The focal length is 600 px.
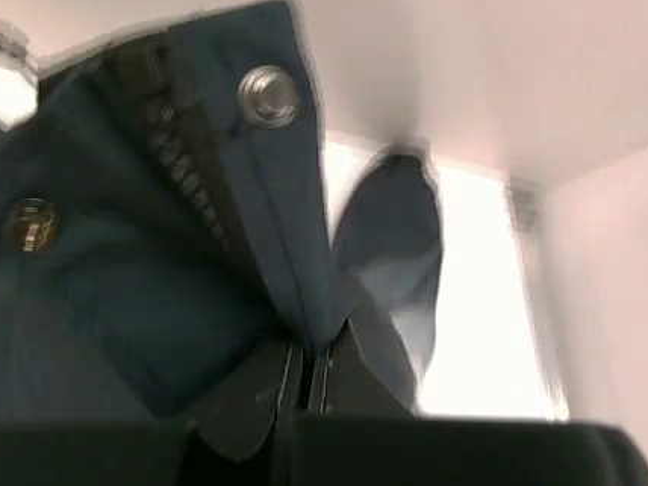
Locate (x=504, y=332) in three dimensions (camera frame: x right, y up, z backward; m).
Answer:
(0.265, -0.131, -0.859)

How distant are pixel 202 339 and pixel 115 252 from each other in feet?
0.091

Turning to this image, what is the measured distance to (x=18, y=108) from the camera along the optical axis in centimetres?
57.4

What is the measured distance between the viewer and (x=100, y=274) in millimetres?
133

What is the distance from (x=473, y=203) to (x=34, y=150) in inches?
32.46

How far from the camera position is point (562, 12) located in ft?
1.949

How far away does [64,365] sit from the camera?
0.133 meters

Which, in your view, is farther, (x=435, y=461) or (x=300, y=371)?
(x=300, y=371)

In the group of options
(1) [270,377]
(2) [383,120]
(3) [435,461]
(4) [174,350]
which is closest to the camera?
(3) [435,461]

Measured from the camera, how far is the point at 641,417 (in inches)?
33.29

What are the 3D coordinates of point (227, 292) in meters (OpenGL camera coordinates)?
(-0.021, -0.011, -0.131)

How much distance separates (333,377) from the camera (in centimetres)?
9.6

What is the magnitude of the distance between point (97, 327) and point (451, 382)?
0.700 metres

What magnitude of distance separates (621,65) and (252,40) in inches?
27.73

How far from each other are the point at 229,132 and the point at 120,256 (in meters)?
0.042

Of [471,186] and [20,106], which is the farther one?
[471,186]

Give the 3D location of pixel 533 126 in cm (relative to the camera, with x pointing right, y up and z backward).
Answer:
(29.5, 16.4, -83.1)

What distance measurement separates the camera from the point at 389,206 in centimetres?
76.7

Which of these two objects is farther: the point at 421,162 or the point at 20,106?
the point at 421,162

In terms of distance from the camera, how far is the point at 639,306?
86.4cm

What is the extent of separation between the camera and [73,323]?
133 mm

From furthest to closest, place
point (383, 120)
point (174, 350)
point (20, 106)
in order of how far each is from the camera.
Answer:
point (383, 120)
point (20, 106)
point (174, 350)

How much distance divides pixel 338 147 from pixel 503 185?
324mm
